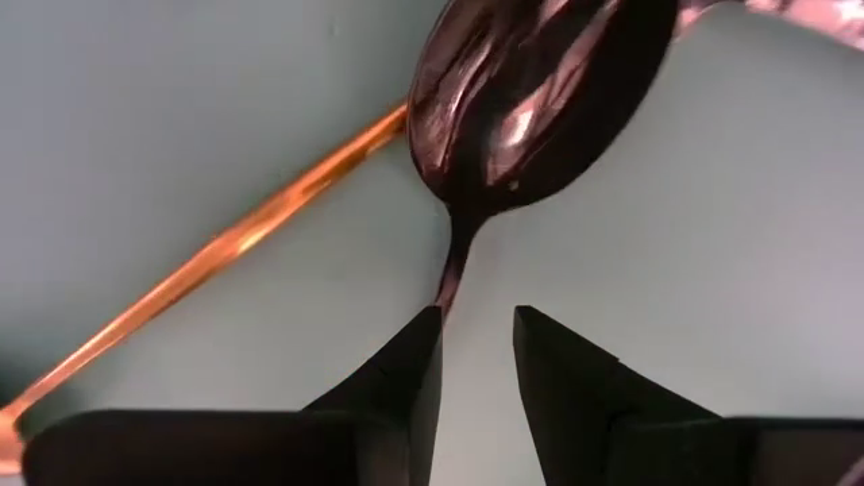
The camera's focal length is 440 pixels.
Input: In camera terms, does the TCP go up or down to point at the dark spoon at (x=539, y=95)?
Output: up
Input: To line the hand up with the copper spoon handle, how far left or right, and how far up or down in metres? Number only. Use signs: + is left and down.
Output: 0.065, -0.016
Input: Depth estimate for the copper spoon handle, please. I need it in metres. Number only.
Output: 0.106
